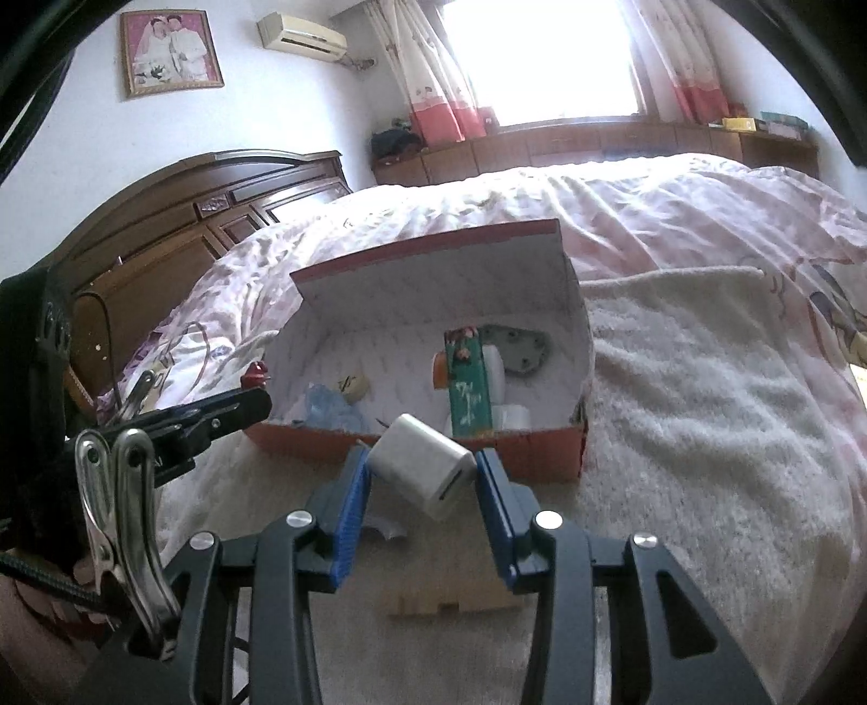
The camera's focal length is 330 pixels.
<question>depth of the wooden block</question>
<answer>0.14 metres.</answer>
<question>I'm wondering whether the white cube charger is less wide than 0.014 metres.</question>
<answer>No.</answer>
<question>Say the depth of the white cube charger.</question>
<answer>0.10 metres.</answer>
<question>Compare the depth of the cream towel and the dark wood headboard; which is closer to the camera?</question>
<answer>The cream towel.</answer>
